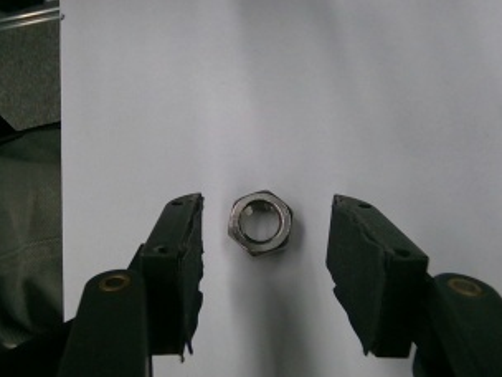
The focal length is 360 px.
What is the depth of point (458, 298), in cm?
6.2
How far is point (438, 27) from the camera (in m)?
0.146
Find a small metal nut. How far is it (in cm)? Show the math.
Location: (258, 200)
Opposite edges: (237, 200), (283, 245)
Apparent size = √((283 - 237)² + (245 - 200)²) = 64 px
Actual size ≈ 2.2 cm
Depth = focal length · actual size / apparent size = 360 · 2.2 / 64 = 12.4 cm
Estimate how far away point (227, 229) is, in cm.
13.6
